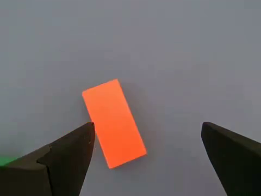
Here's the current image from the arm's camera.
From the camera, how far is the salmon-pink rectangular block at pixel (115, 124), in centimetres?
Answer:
about 13 centimetres
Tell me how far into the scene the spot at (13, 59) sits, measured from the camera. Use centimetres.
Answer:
about 16 centimetres
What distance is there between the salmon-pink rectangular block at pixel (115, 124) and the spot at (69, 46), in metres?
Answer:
about 0.09 metres
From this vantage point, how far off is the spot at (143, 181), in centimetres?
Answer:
about 14 centimetres
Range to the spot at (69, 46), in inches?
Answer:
about 6 inches
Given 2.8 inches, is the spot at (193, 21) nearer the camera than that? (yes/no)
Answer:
no
